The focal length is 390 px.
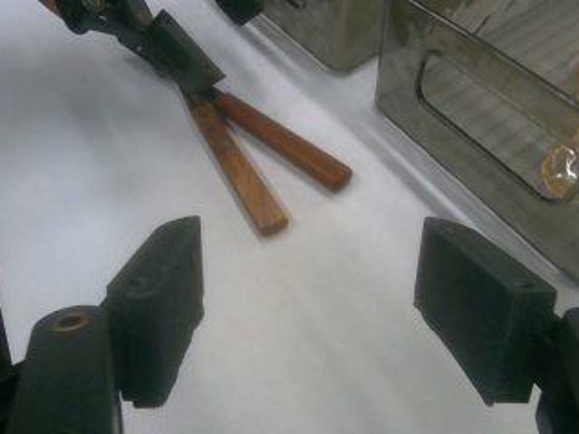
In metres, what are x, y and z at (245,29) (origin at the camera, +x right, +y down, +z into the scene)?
(-0.033, -0.140, 0.292)

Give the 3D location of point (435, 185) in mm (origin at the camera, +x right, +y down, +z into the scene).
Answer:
(77, -17, 212)

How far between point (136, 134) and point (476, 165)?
20.0cm

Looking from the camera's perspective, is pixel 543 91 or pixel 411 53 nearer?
pixel 543 91

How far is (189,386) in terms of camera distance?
6.84 inches

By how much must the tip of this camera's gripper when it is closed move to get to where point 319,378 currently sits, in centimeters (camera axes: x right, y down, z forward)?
(0.8, 6.4, 5.9)

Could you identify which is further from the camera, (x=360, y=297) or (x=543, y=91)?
(x=360, y=297)

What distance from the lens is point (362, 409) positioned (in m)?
0.164

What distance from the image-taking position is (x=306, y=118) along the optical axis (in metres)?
0.244

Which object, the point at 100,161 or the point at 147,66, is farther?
the point at 147,66

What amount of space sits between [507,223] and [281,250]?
0.111m

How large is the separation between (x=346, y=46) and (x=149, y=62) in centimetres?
13.5

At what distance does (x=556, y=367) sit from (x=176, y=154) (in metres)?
0.217

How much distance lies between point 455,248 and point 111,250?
183 millimetres

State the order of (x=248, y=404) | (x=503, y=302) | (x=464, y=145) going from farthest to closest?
(x=464, y=145)
(x=248, y=404)
(x=503, y=302)

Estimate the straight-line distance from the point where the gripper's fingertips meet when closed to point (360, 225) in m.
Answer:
0.098

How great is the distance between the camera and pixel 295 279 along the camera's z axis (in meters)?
0.194

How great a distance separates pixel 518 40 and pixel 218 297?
246 millimetres

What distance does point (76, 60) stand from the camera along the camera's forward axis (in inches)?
11.54

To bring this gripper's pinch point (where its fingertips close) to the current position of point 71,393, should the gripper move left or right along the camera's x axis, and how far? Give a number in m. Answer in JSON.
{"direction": "left", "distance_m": 0.033}

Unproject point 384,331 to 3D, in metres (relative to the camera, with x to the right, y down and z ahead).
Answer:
(0.043, 0.052, 0.179)

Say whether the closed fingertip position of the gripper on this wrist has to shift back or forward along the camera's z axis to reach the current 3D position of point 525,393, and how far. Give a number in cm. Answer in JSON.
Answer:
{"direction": "back", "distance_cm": 3.9}

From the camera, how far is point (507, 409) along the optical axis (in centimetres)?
16.0

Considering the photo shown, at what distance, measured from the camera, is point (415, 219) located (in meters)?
0.204

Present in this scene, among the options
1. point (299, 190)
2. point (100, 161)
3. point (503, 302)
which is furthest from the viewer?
point (100, 161)

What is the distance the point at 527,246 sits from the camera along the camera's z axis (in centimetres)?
19.1

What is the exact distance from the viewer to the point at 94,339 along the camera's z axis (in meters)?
0.060
